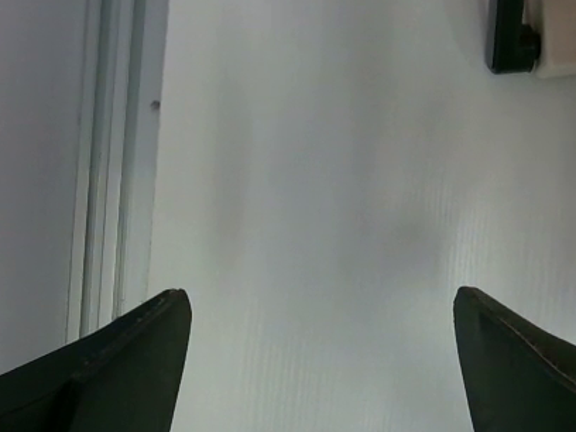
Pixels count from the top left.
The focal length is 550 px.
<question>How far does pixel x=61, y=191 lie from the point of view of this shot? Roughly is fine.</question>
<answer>Close to 15 inches.</answer>
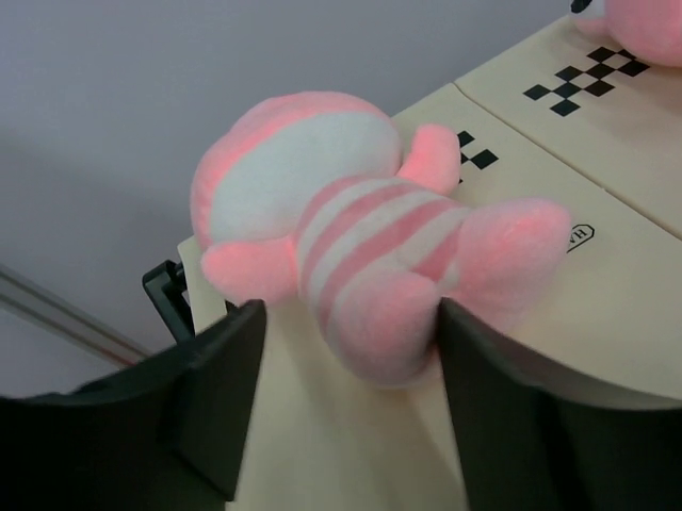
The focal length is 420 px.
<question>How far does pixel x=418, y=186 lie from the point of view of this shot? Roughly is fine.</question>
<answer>Close to 7 inches.</answer>
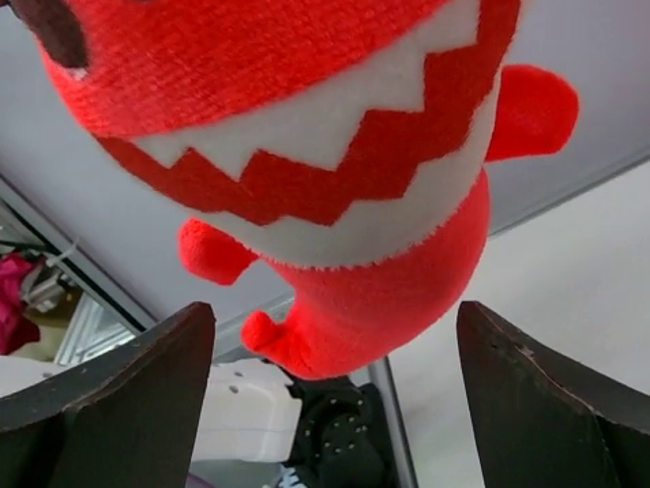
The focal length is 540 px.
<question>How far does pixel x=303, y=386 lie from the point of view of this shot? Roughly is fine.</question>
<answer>Close to 15 inches.</answer>
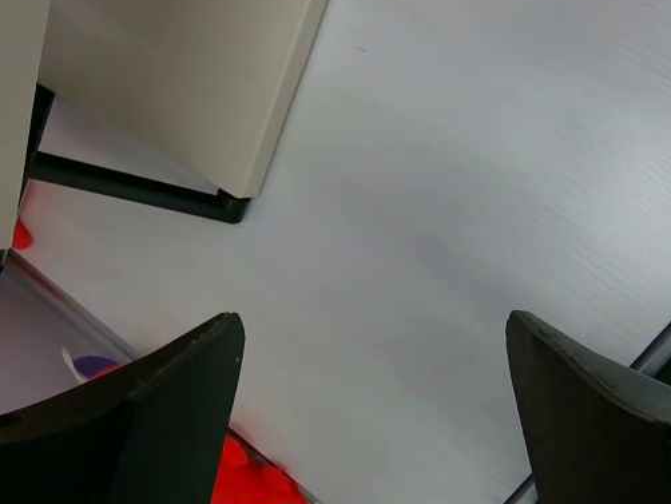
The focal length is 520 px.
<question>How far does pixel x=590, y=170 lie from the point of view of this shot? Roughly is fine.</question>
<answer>Close to 13 inches.</answer>
